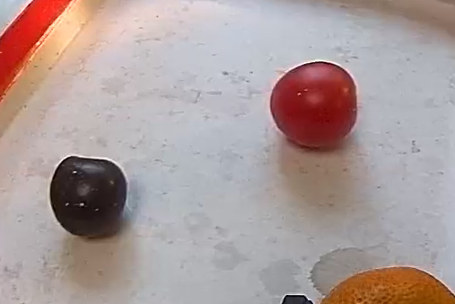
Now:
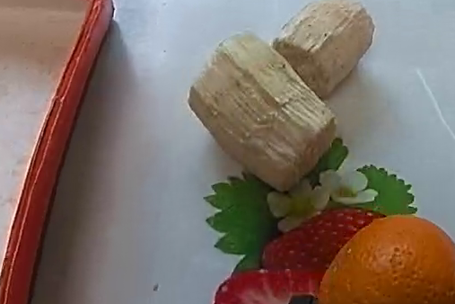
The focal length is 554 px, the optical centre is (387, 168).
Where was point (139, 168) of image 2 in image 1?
out of view
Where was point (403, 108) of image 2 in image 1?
out of view
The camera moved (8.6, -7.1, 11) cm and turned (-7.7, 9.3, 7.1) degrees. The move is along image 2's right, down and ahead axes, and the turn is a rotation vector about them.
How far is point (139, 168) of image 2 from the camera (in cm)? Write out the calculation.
Match in image 1: out of view, so can't triangulate
Depth ≈ 14.4 cm
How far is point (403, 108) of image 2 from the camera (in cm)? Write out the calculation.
Match in image 1: out of view, so can't triangulate
Depth ≈ 17.7 cm
